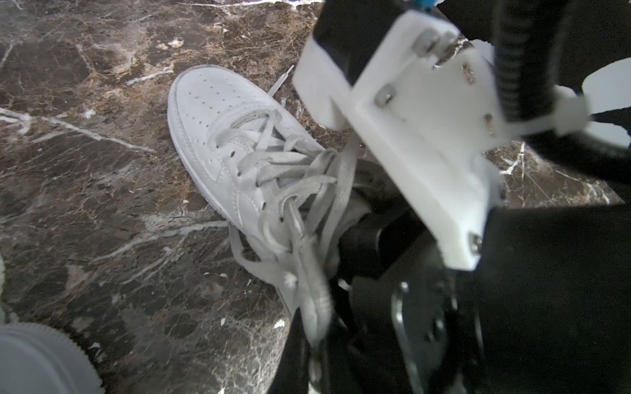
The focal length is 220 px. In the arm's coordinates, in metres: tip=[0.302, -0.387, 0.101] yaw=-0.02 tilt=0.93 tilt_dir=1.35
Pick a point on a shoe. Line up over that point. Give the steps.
Shoe: at (221, 130)
Spot straight below the gripper: (281, 310)
Error right in the picture ≈ -0.054 m
Error up in the picture ≈ 0.102 m
Picture right, in the arm's axes = (cos(yaw), sin(yaw)) = (cos(-0.02), sin(-0.02)) = (1.000, -0.020)
Picture up, in the arm's axes = (-sin(yaw), cos(yaw)) = (0.020, 1.000)
Move = error right × picture right + error up × picture up = -0.054 × (1.000, -0.020) + 0.102 × (0.020, 1.000) = (-0.052, 0.103) m
Goal = tip + move = (0.302, -0.387) + (-0.052, 0.103) = (0.250, -0.284) m
Length of the move = √((-0.052)² + 0.103²) = 0.115 m
Lined up to begin with (within 0.02 m)? 0.115 ≥ 0.02, so no
